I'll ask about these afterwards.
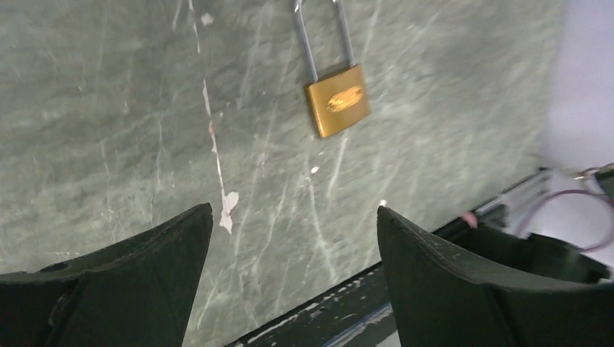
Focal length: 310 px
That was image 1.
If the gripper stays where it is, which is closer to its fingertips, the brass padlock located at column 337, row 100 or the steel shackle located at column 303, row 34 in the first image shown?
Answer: the brass padlock
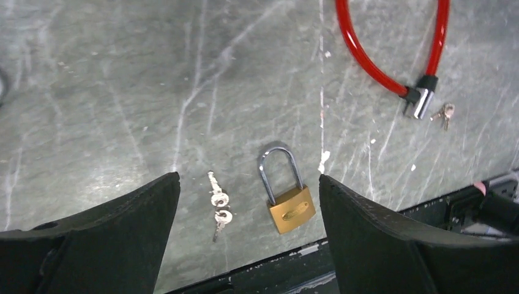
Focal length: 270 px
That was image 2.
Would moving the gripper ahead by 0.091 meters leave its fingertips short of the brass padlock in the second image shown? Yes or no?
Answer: no
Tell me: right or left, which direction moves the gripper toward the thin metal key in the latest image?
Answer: left
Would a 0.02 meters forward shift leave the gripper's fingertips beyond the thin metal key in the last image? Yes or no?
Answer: no
